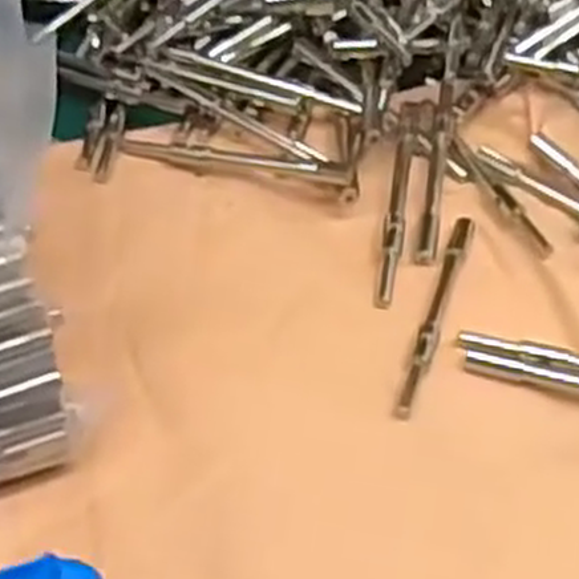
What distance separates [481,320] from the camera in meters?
0.451

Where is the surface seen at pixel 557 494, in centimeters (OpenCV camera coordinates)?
(10.0, 7.7, 39.7)

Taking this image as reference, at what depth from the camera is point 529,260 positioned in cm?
47.3

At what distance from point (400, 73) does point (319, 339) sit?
166 mm

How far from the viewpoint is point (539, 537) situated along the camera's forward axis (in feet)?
1.268

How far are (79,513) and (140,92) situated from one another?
0.750ft

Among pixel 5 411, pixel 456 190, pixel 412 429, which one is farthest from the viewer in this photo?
pixel 456 190

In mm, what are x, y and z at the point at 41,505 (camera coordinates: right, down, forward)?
(-91, 79, 384)

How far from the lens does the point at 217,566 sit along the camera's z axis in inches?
14.54

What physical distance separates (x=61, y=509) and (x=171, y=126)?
0.684ft

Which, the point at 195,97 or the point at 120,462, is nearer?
the point at 120,462

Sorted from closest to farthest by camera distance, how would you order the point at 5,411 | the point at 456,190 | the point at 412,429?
1. the point at 5,411
2. the point at 412,429
3. the point at 456,190

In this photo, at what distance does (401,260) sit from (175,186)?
11.2 centimetres

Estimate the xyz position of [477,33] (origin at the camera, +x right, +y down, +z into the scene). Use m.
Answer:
(0.093, -0.127, 0.533)

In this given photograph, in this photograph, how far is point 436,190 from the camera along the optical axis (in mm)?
493

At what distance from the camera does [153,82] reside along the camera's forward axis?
527 millimetres

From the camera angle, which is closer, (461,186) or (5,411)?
(5,411)

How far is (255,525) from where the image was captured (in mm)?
382

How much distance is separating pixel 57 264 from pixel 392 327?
0.145 meters

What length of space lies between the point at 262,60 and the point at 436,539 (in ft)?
0.925

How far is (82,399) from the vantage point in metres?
0.412

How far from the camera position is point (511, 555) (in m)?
0.381
